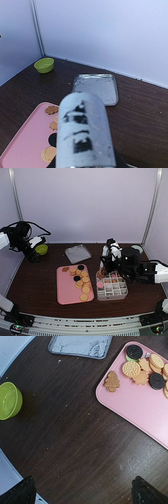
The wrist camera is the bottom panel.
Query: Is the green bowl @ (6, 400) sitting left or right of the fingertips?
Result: left
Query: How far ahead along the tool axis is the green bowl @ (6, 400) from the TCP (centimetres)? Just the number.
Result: 26.6
